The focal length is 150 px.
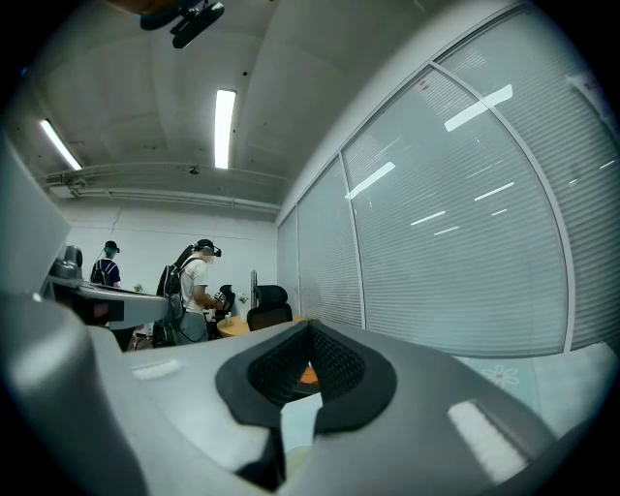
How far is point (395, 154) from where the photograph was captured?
813mm

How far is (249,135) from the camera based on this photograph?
2251 millimetres

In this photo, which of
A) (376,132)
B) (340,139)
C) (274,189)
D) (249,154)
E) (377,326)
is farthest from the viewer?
(274,189)

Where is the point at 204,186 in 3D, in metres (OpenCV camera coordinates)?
(-2.424, -1.401, 2.816)

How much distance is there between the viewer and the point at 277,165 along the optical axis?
10.048 ft

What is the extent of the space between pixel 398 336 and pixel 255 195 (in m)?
3.683

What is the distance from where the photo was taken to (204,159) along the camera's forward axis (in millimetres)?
2625

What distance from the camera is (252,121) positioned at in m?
1.995

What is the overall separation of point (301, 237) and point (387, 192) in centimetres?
135.3

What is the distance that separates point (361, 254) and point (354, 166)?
2.597 ft

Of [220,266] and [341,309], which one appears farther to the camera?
[220,266]

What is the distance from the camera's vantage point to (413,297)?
686 millimetres

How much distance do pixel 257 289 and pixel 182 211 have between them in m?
3.191

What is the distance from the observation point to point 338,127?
55.06 inches

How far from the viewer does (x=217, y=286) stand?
2.639 m

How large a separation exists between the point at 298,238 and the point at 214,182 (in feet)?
8.452

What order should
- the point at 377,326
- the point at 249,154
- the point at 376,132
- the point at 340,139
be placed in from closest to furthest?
the point at 377,326 < the point at 376,132 < the point at 340,139 < the point at 249,154

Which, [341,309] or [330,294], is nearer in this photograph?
[341,309]

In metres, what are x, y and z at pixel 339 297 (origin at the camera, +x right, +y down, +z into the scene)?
(0.257, 0.444, 1.230)

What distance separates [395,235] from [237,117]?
296.6 centimetres

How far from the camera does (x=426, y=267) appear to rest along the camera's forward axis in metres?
0.641

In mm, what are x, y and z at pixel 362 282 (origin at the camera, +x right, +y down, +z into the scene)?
(384, 257, 1020)

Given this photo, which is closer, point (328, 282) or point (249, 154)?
point (328, 282)
